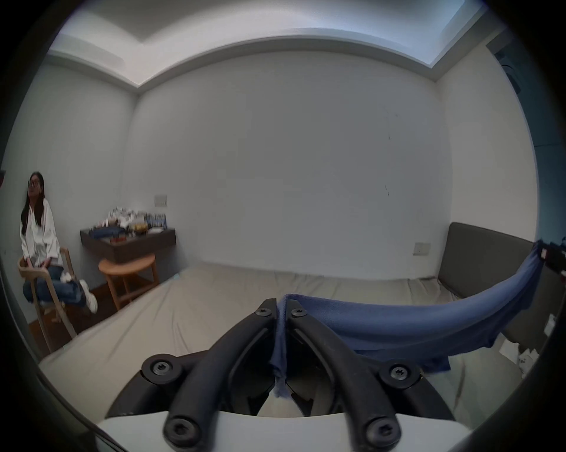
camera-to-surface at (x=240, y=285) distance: 95.8 centimetres
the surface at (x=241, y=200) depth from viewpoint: 113.4 centimetres
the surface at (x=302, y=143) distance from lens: 102.4 centimetres
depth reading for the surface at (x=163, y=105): 109.8 centimetres
